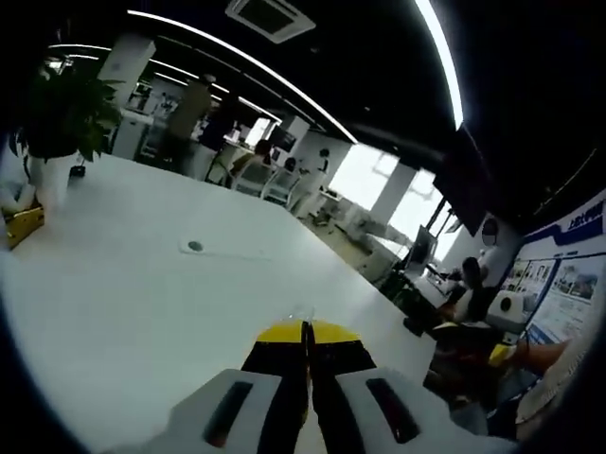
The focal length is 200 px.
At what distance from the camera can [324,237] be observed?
4285mm

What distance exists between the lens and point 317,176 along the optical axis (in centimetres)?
363.9

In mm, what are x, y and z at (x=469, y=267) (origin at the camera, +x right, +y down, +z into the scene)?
(1512, 374, 1392)

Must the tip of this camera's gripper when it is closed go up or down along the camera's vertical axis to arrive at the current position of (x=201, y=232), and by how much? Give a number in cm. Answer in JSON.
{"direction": "up", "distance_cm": 3.6}

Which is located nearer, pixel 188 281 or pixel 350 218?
pixel 188 281

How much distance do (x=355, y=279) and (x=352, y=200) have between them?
4918 mm

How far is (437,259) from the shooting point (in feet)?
12.829

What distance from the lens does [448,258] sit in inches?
148.06

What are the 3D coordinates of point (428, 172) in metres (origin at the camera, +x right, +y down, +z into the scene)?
(3.172, -1.426, 4.421)

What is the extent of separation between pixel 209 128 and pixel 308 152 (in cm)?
496.9

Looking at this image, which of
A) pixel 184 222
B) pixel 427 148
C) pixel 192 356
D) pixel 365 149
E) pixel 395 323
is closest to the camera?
pixel 192 356

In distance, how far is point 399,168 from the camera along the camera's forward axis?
193.77 inches

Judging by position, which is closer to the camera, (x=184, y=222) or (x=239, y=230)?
(x=184, y=222)

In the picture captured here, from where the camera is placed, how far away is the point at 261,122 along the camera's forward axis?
20.405 feet

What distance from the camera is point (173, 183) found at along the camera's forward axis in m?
0.692

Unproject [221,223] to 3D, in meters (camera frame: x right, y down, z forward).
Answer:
(-0.291, -0.012, 0.636)

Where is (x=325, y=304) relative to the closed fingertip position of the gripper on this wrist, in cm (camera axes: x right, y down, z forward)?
(5.3, 16.3, 40.4)

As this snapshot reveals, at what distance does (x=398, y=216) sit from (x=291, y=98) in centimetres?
457.4

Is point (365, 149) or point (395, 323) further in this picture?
point (365, 149)

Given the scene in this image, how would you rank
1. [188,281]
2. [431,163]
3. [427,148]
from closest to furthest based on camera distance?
[188,281] < [427,148] < [431,163]

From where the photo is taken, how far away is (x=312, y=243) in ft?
3.111

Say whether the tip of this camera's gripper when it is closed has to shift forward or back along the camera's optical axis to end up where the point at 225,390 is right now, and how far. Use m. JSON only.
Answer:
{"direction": "back", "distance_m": 0.079}

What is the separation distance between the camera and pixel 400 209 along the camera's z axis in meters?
4.750

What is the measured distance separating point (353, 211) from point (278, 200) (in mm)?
2376

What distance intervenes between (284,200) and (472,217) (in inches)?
115.51

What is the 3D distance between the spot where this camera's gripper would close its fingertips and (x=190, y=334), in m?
0.242

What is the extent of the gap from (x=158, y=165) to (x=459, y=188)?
3234mm
